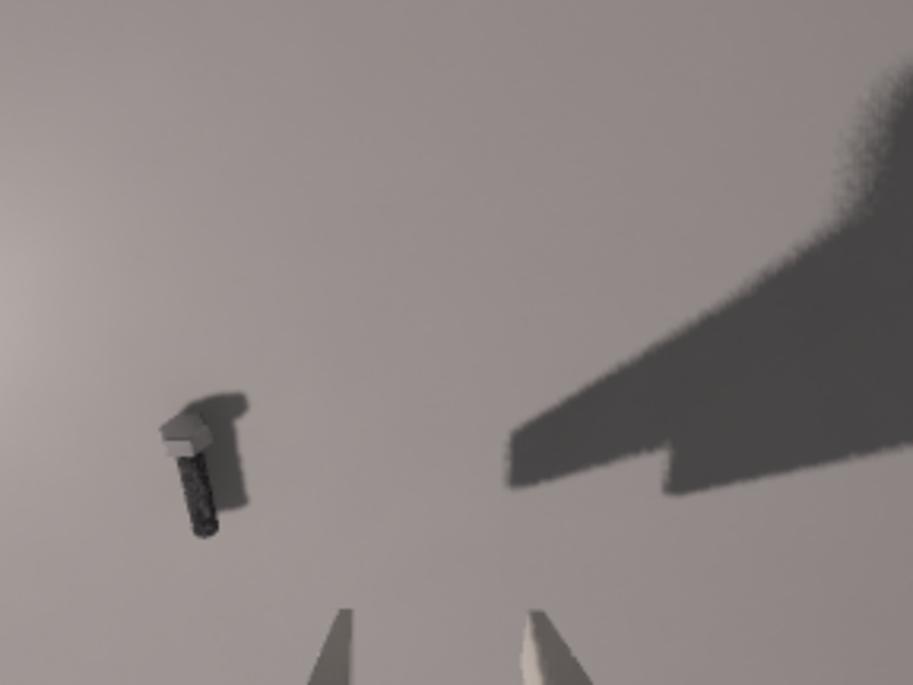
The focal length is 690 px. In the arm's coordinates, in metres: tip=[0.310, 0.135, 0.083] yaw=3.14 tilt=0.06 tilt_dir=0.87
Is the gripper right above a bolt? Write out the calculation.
Bolt: at (191, 464)
Spot straight below the gripper: (433, 521)
Error right in the image ≈ -0.053 m
Error up in the image ≈ 0.020 m
Image right, in the arm's axes = (cos(yaw), sin(yaw)) = (cos(3.14), sin(3.14)) = (-1.000, 0.002)
Image up, in the arm's axes = (-sin(yaw), cos(yaw)) = (-0.002, -1.000)
Move = error right · image right + error up · image up = -0.053 · (-1.000, 0.002) + 0.020 · (-0.002, -1.000) = (0.053, -0.020) m
New position = tip + move = (0.310, 0.135) + (0.053, -0.020) = (0.363, 0.115) m
Length of the move = √(0.053² + (-0.020)²) = 0.057 m
Lined up (within 0.02 m)? 0.057 ≥ 0.02, so no
